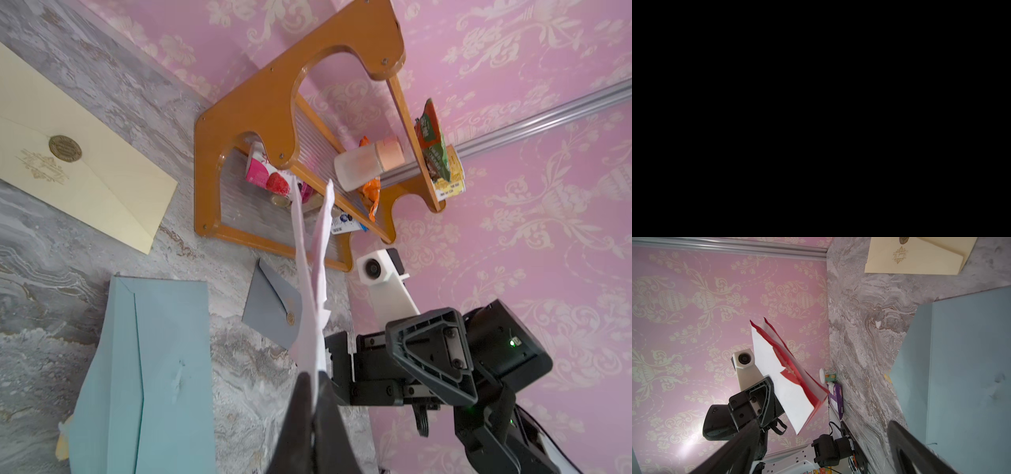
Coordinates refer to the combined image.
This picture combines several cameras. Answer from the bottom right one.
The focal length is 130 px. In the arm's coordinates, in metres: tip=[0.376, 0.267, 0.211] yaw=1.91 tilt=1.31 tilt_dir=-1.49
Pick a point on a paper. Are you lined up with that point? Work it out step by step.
Paper: pixel (788, 391)
Where the gripper would land if lowered vertically: (997, 392)
Offset right in the picture: about -0.065 m
Offset up in the picture: about -0.001 m
Picture right, in the arm's axes = (cos(yaw), sin(yaw)) = (cos(1.91), sin(1.91)) = (-0.333, 0.943)
Picture up, in the arm's axes = (-sin(yaw), cos(yaw)) = (-0.943, -0.333)
Move = offset right * picture right + offset up * picture up = -0.065 * (-0.333, 0.943) + (-0.001) * (-0.943, -0.333) = (0.023, -0.061) m
Goal = tip + move = (0.376, 0.267) + (0.023, -0.061) = (0.399, 0.206) m
Length of the move = sqrt(0.023^2 + (-0.061)^2) = 0.065 m
Lined up (within 0.02 m)? 0.065 >= 0.02, so no
